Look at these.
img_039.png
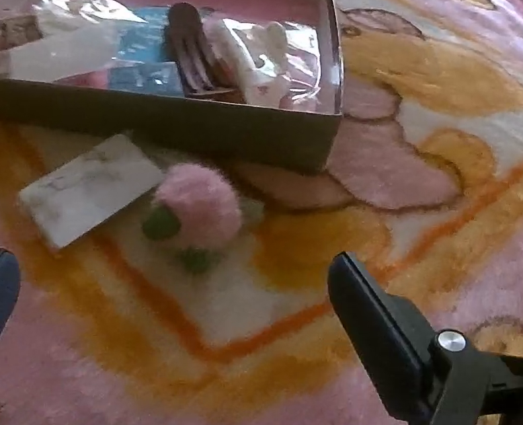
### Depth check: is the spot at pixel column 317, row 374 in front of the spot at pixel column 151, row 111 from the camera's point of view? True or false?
True.

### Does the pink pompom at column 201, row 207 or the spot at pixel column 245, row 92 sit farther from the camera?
the spot at pixel column 245, row 92

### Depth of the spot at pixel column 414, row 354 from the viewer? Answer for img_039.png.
Looks like 3.3 inches.

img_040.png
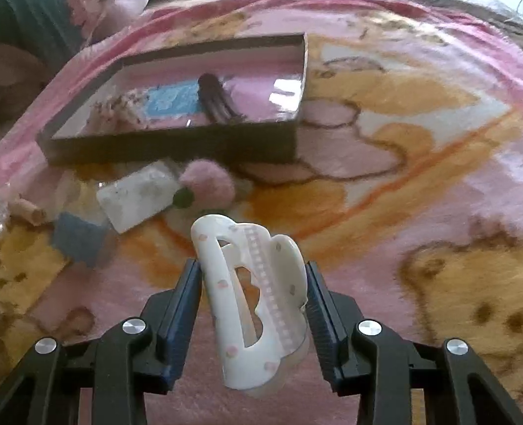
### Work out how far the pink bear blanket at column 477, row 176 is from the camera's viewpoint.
I'd estimate 8.3 inches.

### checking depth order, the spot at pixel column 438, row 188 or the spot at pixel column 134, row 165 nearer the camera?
The closer one is the spot at pixel column 438, row 188.

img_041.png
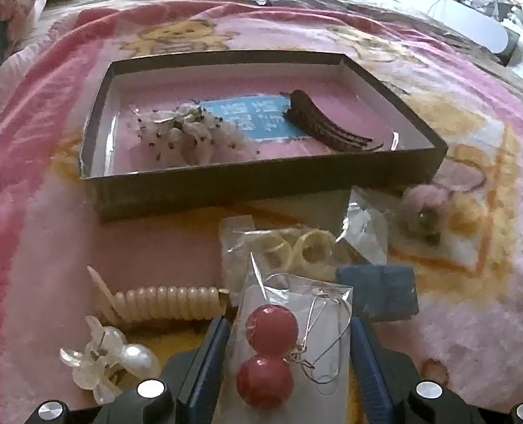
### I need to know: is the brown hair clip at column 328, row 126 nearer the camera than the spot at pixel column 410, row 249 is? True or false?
False.

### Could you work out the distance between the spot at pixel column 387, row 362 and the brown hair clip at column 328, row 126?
It's about 10.7 inches.

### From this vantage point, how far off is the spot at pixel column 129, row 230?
Maybe 8.8 inches.

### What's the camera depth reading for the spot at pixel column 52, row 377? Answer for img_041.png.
Maybe 5.7 inches.

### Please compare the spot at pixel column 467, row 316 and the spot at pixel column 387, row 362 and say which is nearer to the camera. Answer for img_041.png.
The spot at pixel column 387, row 362 is in front.

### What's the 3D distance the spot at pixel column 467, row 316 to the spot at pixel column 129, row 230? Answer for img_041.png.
Close to 9.2 inches.

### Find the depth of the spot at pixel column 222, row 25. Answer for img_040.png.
Around 21.5 inches.

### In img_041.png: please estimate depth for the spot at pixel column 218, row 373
3.6 inches or so.

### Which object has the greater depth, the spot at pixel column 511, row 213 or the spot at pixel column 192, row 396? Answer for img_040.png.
The farther one is the spot at pixel column 511, row 213.

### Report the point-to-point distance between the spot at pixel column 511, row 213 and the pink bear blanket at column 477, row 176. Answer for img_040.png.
1.8 inches or so.

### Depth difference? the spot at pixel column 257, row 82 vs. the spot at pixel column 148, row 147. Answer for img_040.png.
3.5 inches more distance.

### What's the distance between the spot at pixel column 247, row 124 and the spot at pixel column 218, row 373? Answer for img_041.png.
The distance is about 10.5 inches.

